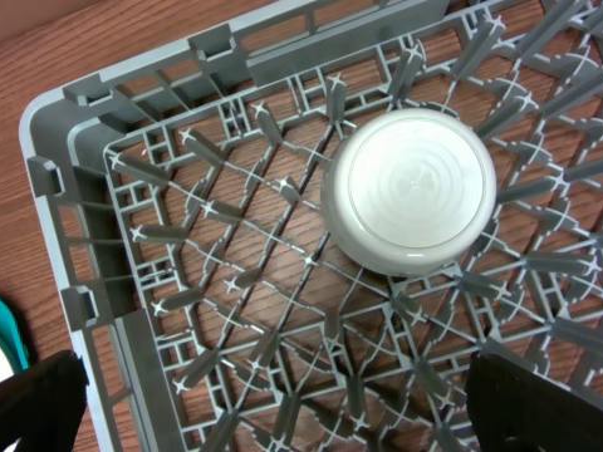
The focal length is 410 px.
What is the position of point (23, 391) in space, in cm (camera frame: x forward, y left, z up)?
(7.0, 5.0, -3.0)

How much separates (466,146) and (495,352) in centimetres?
16.7

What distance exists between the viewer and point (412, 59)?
0.970 ft

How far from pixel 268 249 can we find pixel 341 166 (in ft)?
0.391

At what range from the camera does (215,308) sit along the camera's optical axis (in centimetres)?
34.8

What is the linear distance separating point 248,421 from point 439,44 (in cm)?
35.8

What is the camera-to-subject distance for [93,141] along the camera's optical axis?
332 mm

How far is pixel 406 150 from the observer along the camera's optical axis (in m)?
0.258

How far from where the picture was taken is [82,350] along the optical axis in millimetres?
255

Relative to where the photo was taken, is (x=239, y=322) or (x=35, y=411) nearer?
(x=35, y=411)

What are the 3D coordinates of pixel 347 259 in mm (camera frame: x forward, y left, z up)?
(344, -38, -28)

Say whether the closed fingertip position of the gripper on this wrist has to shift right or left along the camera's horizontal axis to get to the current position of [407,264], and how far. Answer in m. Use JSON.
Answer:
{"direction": "right", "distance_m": 0.073}

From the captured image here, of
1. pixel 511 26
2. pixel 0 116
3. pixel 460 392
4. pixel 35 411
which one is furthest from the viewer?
pixel 0 116

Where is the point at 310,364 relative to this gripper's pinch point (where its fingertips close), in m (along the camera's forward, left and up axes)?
(0.242, -0.014, -0.080)

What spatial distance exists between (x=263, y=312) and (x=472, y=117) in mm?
241

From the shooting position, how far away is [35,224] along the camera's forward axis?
0.373 meters

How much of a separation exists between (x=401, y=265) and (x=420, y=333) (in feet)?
0.320

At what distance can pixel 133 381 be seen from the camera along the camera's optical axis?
11.89 inches

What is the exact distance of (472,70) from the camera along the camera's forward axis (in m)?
0.331

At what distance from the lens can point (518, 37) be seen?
0.344 m

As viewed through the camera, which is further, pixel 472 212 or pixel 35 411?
pixel 472 212

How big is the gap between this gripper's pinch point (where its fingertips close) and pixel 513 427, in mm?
50

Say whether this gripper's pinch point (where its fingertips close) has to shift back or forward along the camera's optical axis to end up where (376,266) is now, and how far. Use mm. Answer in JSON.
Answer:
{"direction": "forward", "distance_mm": 193}

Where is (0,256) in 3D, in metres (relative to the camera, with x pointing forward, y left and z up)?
(0.374, 0.291, -0.030)

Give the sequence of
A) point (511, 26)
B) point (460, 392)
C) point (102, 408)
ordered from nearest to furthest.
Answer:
point (102, 408), point (460, 392), point (511, 26)

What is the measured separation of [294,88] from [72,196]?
0.660 feet

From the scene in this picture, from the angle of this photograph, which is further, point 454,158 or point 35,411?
point 454,158
